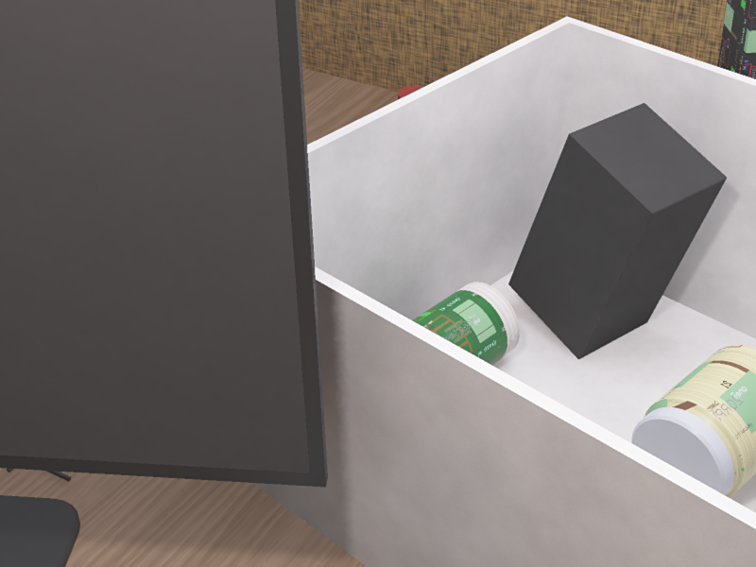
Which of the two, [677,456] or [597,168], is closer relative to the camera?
[677,456]

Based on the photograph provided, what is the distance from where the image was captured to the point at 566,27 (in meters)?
1.03

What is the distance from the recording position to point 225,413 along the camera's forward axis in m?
0.71

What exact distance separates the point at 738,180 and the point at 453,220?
225 millimetres

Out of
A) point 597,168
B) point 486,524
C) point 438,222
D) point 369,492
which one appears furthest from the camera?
point 438,222

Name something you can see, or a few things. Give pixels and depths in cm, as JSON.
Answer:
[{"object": "jar", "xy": [708, 421], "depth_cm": 84.2}]

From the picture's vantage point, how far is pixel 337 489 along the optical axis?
2.725 feet

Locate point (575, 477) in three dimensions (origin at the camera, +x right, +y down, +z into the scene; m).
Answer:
(0.101, 0.100, 0.648)

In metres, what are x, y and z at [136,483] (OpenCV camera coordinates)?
(-0.176, 0.145, 0.918)

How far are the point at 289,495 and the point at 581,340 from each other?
27.4 centimetres

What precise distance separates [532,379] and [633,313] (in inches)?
3.93

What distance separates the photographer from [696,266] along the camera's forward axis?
1046 millimetres

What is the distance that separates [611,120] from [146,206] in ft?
1.43

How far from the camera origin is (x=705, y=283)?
1.05 m

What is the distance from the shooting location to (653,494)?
0.61 m

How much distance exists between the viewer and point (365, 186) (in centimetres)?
92.4

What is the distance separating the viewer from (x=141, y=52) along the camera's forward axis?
586 millimetres

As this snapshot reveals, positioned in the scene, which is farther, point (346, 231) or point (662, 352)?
point (662, 352)
